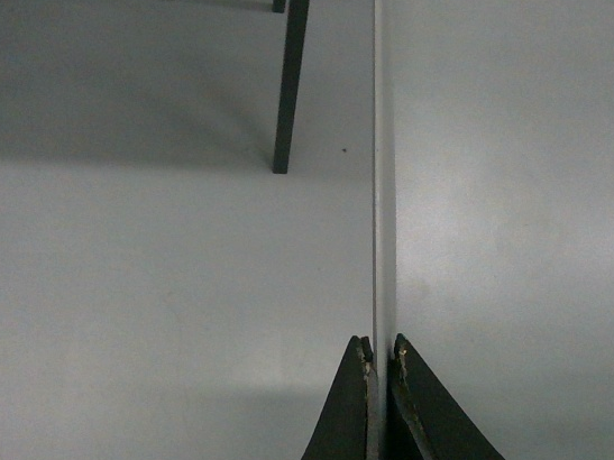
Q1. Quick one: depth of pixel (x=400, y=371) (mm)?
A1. 81mm

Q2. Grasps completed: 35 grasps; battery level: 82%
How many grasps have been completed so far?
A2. So far, 35 grasps have been completed.

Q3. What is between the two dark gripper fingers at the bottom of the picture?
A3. A long pale gray strip or edge

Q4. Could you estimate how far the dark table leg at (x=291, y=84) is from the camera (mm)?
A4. 951mm

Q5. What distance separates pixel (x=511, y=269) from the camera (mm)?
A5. 114mm

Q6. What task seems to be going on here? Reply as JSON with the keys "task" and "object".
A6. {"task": "gripping or lining up with an edge", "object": "long pale gray strip"}

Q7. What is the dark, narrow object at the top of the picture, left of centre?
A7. A dark bar like a table leg

